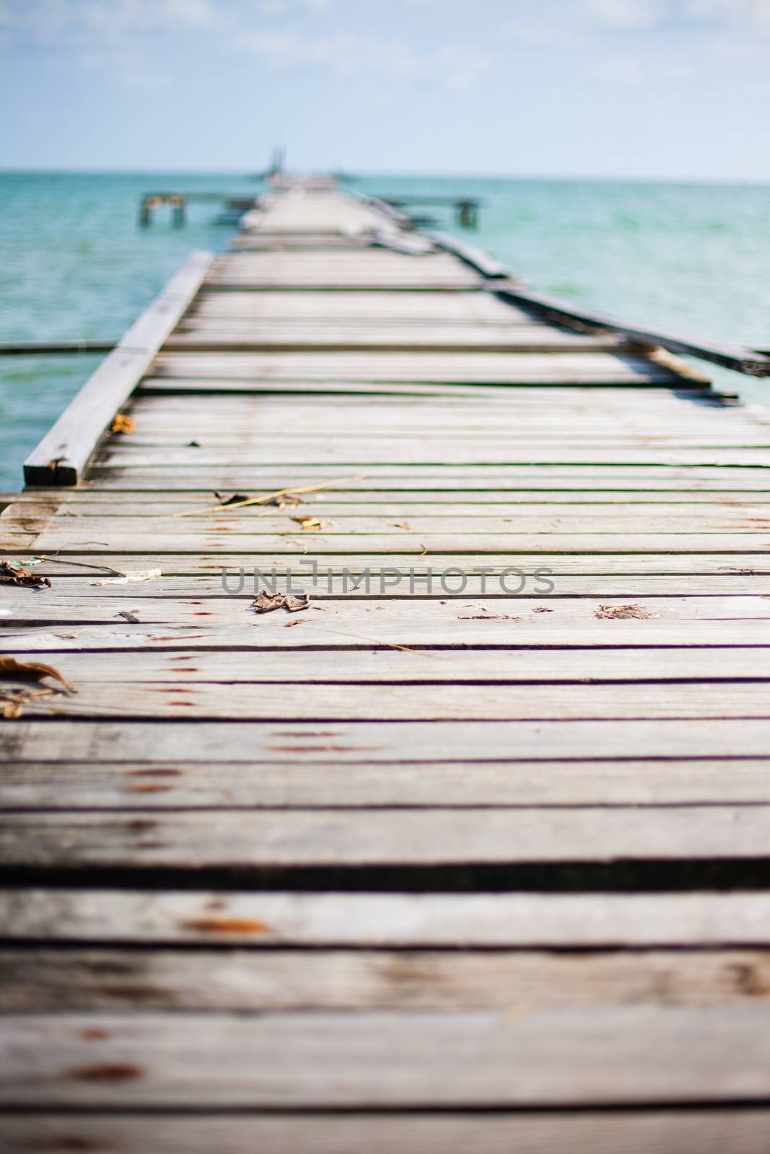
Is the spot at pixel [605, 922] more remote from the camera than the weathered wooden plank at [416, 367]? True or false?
false
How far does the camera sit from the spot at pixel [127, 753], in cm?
221.7 centimeters
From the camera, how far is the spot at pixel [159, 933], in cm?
198.4 centimeters
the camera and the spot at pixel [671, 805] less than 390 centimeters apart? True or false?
true
